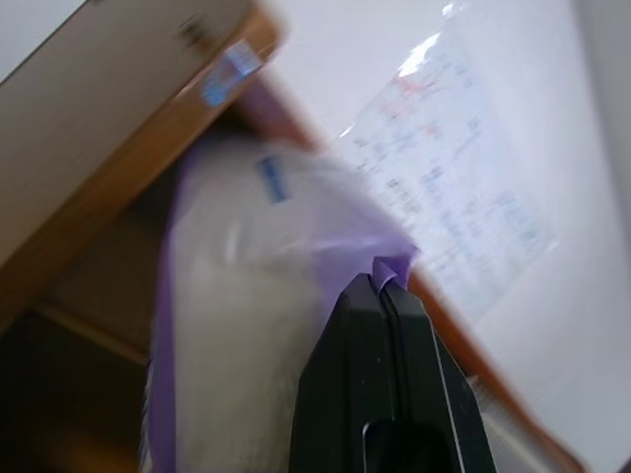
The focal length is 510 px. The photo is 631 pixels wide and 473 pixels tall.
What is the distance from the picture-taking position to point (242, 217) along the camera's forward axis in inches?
4.84

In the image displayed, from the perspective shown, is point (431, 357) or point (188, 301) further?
point (188, 301)

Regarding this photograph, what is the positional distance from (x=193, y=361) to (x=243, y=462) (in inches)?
0.88

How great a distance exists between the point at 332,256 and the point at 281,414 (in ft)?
0.129

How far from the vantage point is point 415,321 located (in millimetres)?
88

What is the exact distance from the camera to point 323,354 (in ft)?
0.274

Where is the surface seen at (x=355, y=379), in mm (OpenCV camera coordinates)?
(6, 21, 73)

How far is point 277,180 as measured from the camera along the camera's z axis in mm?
142

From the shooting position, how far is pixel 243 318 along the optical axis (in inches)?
4.13

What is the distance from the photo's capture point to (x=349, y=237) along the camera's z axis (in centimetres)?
12.1

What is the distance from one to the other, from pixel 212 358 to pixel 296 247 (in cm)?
3.3

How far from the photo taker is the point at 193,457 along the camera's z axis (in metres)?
0.086

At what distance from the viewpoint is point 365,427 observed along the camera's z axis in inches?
2.65

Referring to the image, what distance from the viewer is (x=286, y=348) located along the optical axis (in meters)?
0.102

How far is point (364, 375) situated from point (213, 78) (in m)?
0.083

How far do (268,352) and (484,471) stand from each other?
0.156ft

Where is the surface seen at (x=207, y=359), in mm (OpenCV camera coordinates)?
(-21, 24, 98)

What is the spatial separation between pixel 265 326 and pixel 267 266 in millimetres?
15

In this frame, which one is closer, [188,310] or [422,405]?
[422,405]

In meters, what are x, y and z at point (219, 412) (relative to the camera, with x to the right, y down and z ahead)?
(-0.017, 0.032, 0.090)
